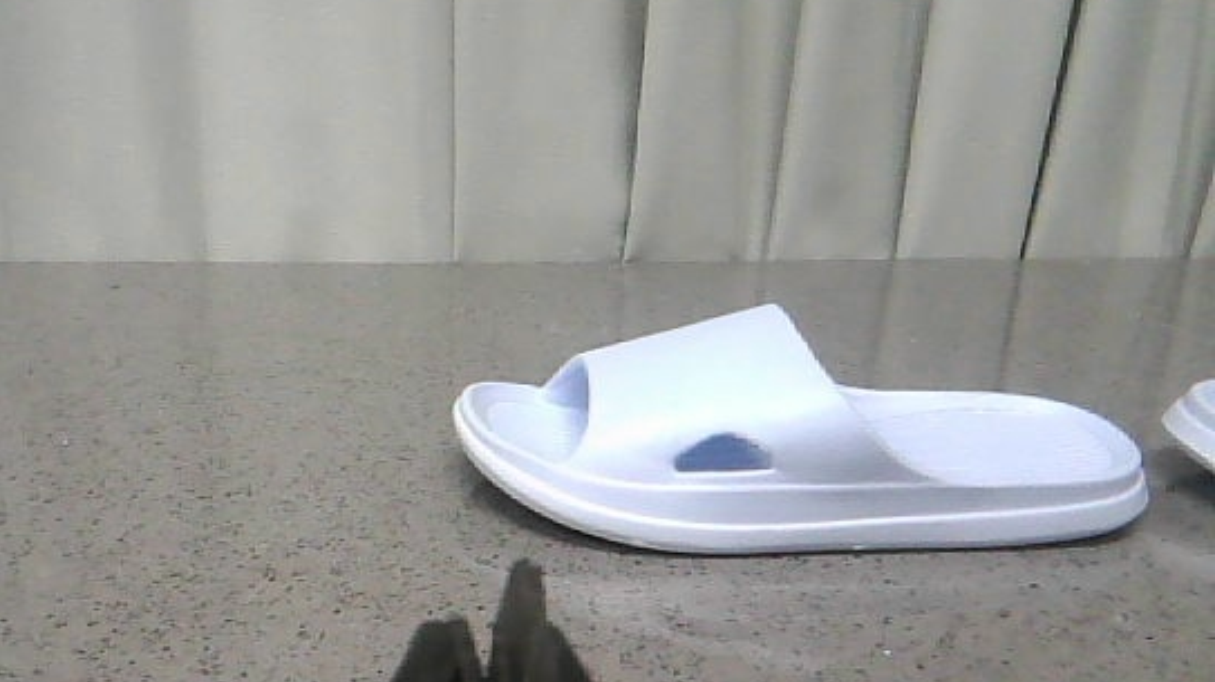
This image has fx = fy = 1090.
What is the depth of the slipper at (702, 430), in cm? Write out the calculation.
Actual size ≈ 22.6 cm
Edge pixels: (462, 438), (1102, 418)
Apparent size = sqrt((1102 - 462)^2 + (438 - 418)^2) = 640 px
Distance from the camera = focal length * actual size / apparent size = 1090 * 22.6 / 640 = 38.5 cm
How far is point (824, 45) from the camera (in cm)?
70.2
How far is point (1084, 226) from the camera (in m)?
0.776
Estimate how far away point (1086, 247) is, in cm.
78.3
